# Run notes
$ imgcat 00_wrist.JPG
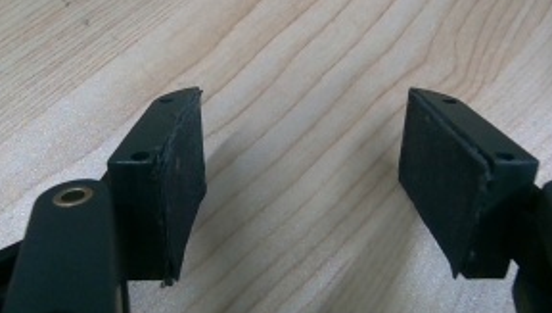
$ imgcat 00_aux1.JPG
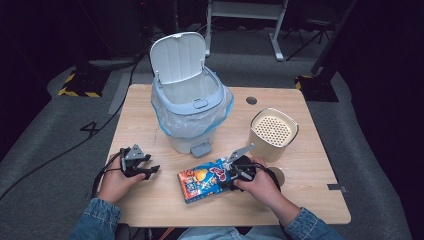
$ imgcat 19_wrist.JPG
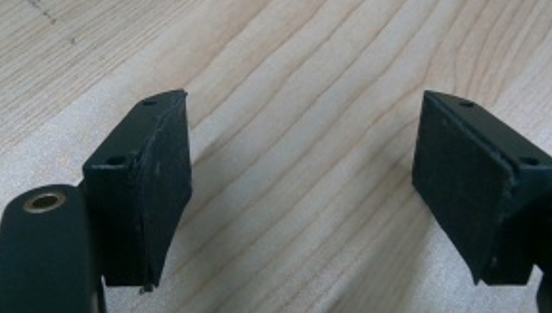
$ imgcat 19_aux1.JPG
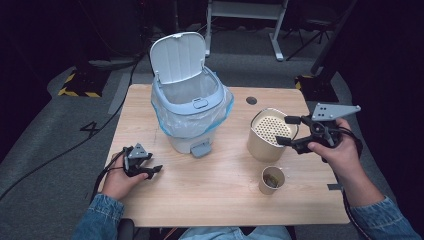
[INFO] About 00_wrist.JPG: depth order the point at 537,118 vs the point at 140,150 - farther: the point at 537,118
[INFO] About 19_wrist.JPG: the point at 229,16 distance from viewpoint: 5.1 in
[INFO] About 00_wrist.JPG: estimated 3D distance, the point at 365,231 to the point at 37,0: 4.9 in
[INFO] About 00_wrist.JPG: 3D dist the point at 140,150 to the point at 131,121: 1.9 in
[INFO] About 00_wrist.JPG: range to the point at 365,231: 4.1 in
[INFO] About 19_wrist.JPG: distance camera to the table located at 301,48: 4.9 in
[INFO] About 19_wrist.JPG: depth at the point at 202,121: 4.5 in
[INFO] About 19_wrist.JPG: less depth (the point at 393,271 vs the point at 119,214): the point at 119,214
